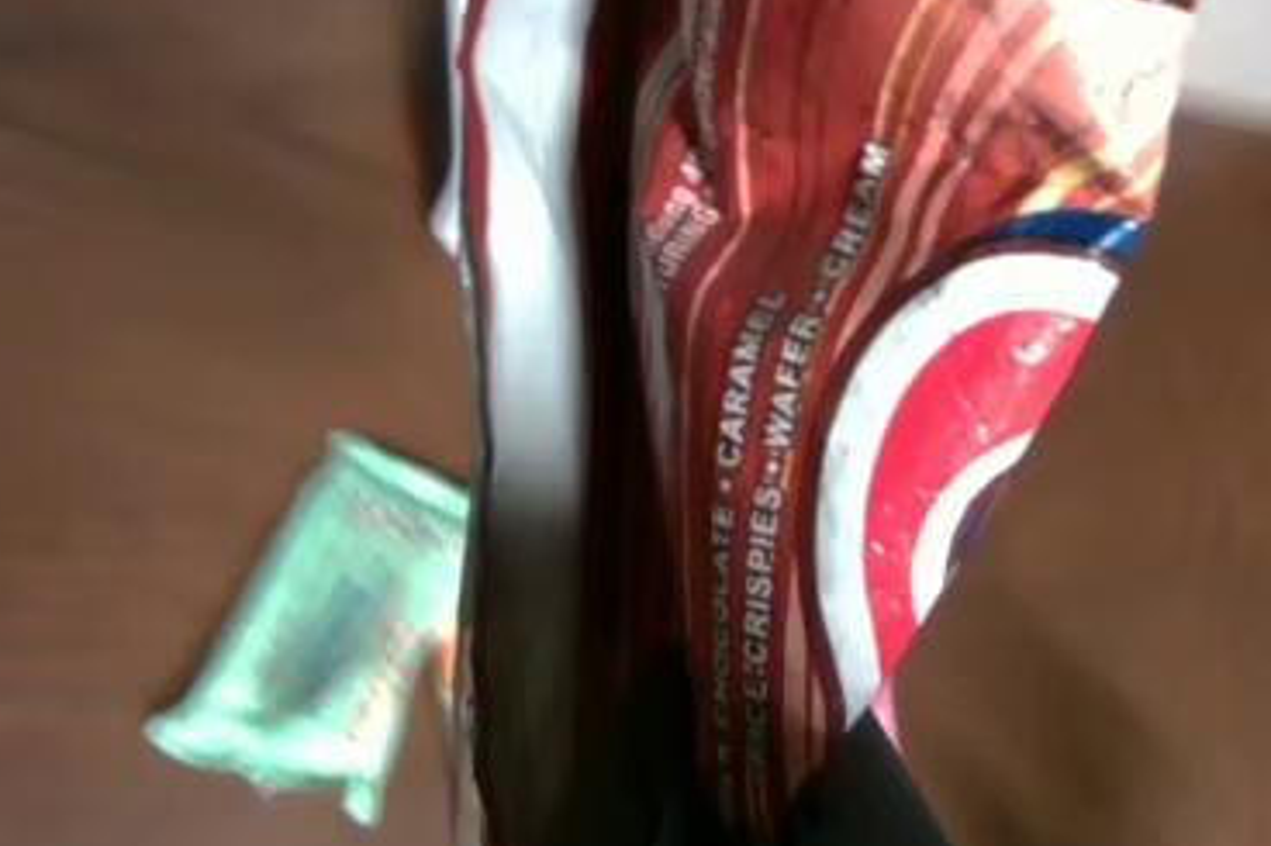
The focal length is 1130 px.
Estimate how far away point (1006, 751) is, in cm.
58.3
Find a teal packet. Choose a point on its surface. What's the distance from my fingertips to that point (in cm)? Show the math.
Where the fingertips would meet: at (714, 703), depth ≈ 9.5 cm
Teal packet: at (291, 713), depth ≈ 40.7 cm
Ahead = object depth − fingertip depth = 40.7 − 9.5 = 31.2 cm
Right of the fingertips ≈ -15.8 cm
Down from the fingertips ≈ 11.5 cm
Straight-line distance = √(ahead² + right² + down²) = √(31.2² + (-15.8)² + 11.5²) = 36.8 cm
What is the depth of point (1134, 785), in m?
0.623
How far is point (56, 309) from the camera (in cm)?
41.7
